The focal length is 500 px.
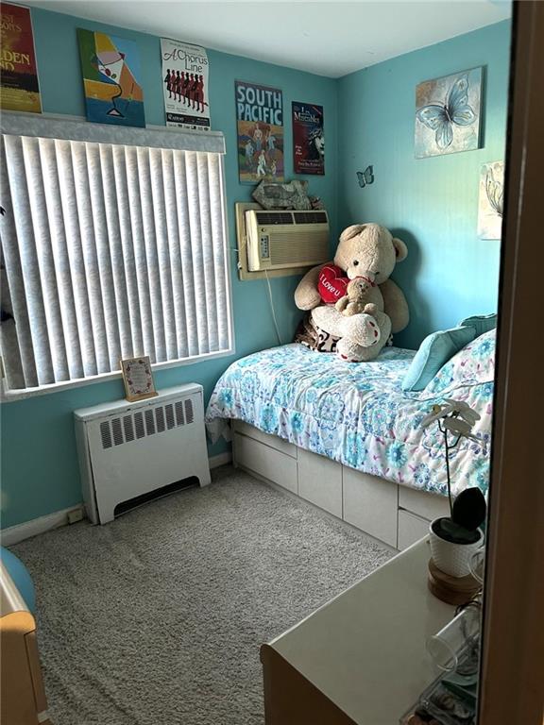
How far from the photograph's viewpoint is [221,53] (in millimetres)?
2951

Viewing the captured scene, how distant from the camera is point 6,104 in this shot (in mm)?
2283

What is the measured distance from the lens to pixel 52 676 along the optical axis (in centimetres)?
177

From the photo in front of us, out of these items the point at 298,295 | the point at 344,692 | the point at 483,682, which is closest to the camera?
the point at 483,682

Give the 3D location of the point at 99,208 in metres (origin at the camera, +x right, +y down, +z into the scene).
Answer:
(-0.92, -0.82, 2.66)

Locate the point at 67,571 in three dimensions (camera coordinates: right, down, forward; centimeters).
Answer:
(-96, 98, 234)

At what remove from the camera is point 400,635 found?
1.00 meters

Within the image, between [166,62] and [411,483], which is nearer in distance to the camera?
[411,483]

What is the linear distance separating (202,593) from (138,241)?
1.87m

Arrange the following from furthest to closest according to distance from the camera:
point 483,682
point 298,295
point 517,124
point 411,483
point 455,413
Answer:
point 298,295 → point 411,483 → point 455,413 → point 483,682 → point 517,124

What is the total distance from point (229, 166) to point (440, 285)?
5.04 ft

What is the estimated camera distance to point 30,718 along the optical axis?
1209 mm

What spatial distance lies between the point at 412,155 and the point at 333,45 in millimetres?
796

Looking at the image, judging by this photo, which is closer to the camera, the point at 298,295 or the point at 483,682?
the point at 483,682

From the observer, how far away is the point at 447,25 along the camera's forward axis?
106 inches

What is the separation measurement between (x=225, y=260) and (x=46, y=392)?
1.34 m

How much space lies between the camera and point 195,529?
2.66 meters

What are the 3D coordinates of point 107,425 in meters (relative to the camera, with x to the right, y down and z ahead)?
(-0.89, 0.34, 2.69)

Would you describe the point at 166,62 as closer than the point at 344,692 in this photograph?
No

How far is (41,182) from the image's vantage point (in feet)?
8.07

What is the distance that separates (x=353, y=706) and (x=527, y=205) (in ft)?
2.82

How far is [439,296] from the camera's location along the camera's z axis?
323 centimetres

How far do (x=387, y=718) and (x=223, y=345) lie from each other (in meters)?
2.65
